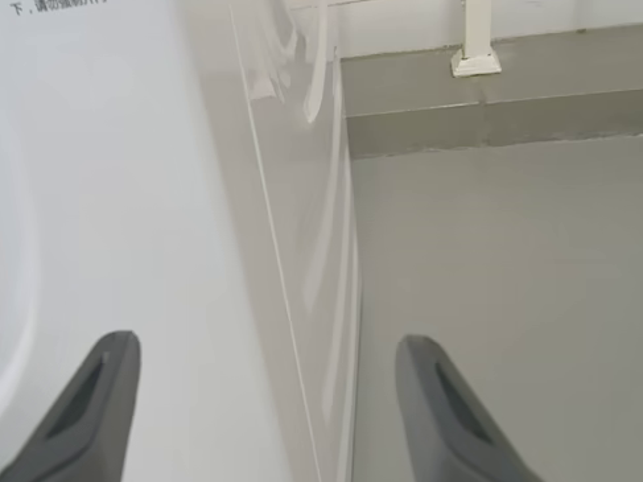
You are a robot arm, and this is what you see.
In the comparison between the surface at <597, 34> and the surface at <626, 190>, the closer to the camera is the surface at <626, 190>.
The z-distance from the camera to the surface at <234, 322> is 23 centimetres.
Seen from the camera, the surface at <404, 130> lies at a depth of 96 centimetres.
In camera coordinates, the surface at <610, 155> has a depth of 90 centimetres.
